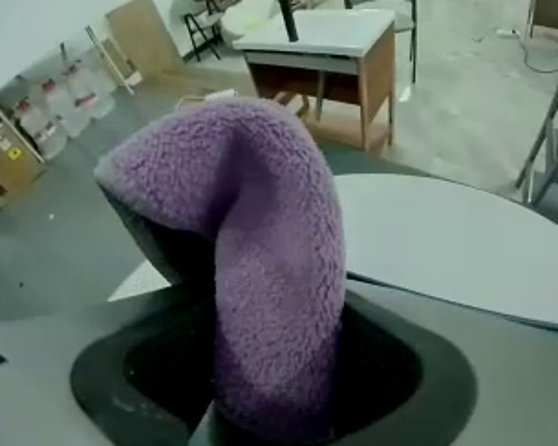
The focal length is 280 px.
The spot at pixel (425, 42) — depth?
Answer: approx. 1.94 metres
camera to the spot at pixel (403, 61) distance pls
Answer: approx. 1.88 metres
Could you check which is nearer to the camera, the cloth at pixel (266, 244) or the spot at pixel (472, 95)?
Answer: the cloth at pixel (266, 244)
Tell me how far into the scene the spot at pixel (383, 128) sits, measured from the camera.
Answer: approx. 1.38 metres
